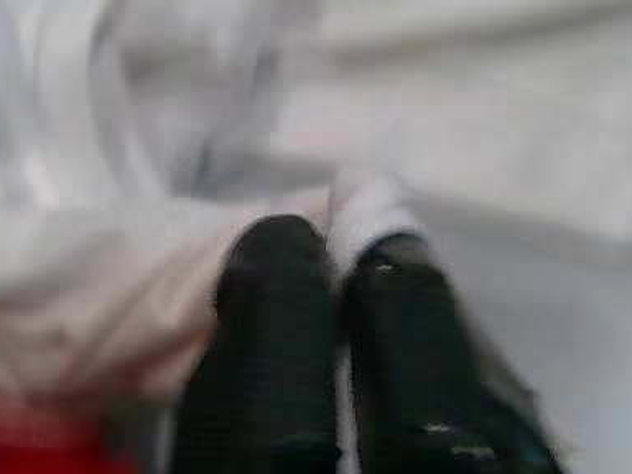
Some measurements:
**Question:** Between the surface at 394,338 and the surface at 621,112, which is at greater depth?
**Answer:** The more distant is the surface at 621,112.

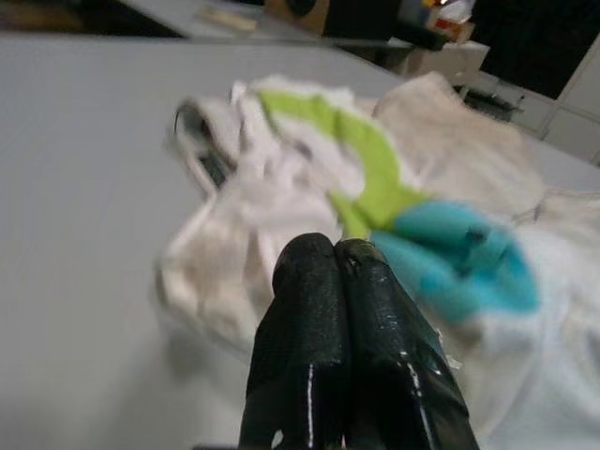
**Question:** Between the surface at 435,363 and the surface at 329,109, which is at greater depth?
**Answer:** The more distant is the surface at 329,109.

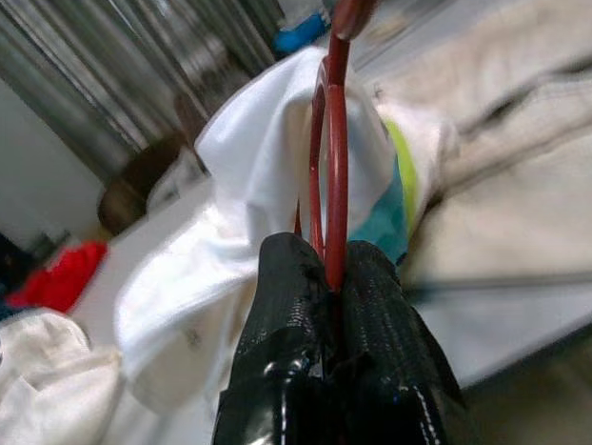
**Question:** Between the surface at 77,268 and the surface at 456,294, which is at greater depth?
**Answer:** The more distant is the surface at 77,268.

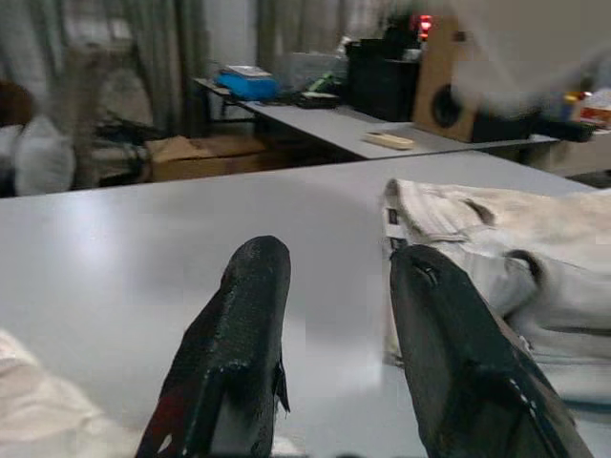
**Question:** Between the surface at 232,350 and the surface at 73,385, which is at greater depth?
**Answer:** The more distant is the surface at 73,385.

